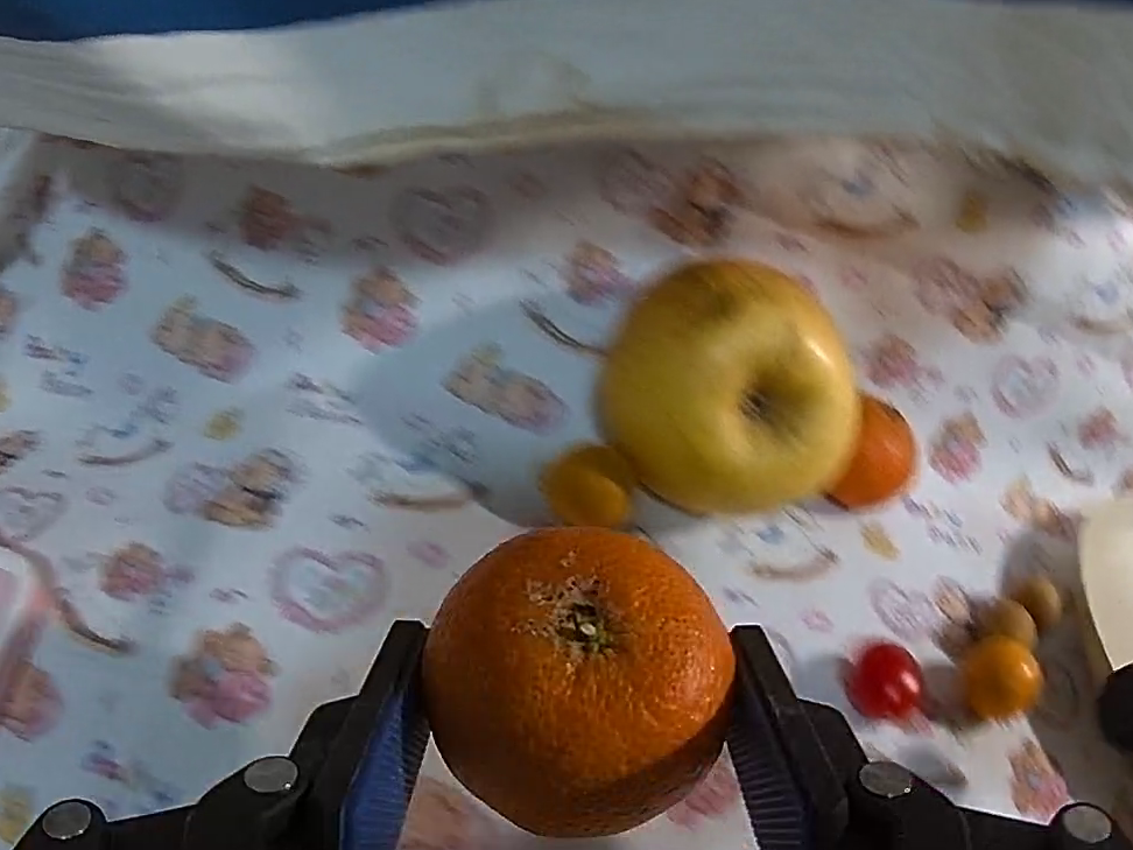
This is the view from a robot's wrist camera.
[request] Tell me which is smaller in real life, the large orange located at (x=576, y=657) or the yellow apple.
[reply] The large orange.
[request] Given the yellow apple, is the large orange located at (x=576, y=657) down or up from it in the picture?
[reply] Down.
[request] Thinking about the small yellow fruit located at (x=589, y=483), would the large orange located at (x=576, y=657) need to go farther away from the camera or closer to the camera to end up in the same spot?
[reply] Farther.
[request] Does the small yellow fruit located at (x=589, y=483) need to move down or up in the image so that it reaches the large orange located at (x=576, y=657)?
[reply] Down.
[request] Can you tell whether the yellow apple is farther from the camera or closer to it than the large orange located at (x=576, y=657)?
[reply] Farther.
